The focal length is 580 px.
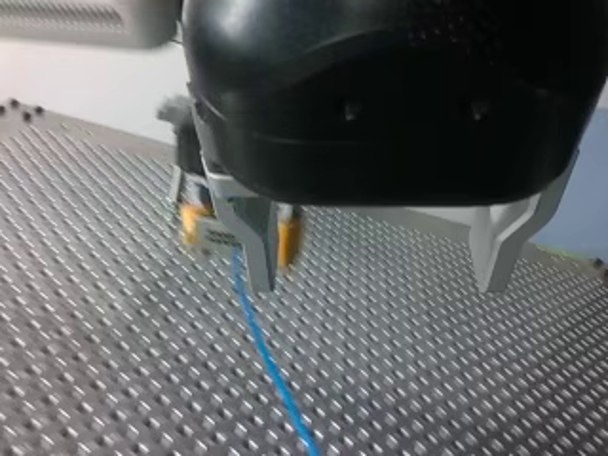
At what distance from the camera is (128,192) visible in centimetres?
60.1

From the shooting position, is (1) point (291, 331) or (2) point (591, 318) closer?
(1) point (291, 331)

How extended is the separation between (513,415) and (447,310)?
0.435 ft

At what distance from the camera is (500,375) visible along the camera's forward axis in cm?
48.3

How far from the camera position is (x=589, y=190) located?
77.3cm

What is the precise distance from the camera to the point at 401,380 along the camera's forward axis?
44.3 centimetres

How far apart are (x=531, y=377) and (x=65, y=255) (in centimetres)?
40.4

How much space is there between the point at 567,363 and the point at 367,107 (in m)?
0.522

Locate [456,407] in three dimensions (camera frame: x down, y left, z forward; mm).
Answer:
(136, -116, 430)

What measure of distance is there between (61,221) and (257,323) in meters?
0.206

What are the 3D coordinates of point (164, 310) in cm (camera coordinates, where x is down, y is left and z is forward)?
(6.4, 10.7, 44.9)

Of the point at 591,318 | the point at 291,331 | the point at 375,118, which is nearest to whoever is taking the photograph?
the point at 375,118

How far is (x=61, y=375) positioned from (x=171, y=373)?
0.219ft

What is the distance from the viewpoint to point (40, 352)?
0.380 metres

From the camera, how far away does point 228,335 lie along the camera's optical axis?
44.0cm

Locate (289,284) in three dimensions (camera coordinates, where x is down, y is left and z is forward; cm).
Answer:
(5.1, 1.3, 52.4)

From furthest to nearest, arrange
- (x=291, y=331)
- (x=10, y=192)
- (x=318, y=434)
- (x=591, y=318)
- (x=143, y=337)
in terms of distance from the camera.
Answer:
(x=591, y=318) > (x=10, y=192) > (x=291, y=331) > (x=143, y=337) > (x=318, y=434)

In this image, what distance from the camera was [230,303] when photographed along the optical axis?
0.478 m

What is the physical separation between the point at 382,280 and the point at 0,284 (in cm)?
33.1

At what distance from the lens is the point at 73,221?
52.8 centimetres

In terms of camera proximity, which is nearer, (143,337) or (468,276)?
(143,337)

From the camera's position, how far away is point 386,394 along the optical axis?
42.4cm
